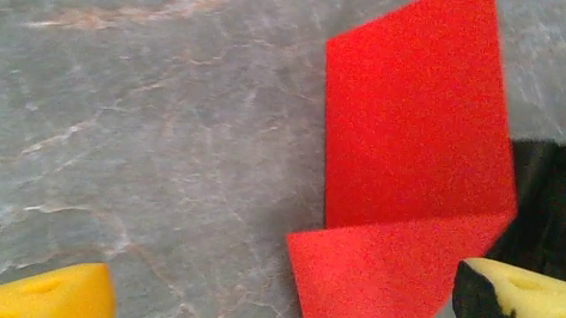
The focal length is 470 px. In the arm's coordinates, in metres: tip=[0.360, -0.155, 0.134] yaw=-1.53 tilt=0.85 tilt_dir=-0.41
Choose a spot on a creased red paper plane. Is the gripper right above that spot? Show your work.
Creased red paper plane: at (419, 170)
Where the gripper would land: (158, 269)
Error right in the picture ~ 0.091 m
Error up in the picture ~ 0.038 m
Picture right, in the arm's axes = (cos(yaw), sin(yaw)) = (cos(-1.53), sin(-1.53)) = (0.041, -0.999)
Picture up, in the arm's axes = (-sin(yaw), cos(yaw)) = (0.999, 0.041)
Move = error right * picture right + error up * picture up = 0.091 * (0.041, -0.999) + 0.038 * (0.999, 0.041) = (0.042, -0.089) m
Target = tip + move = (0.360, -0.155) + (0.042, -0.089) = (0.402, -0.244) m
Distance to move = sqrt(0.042**2 + (-0.089)**2) = 0.098 m
Lined up (within 0.02 m)? 0.098 >= 0.02, so no
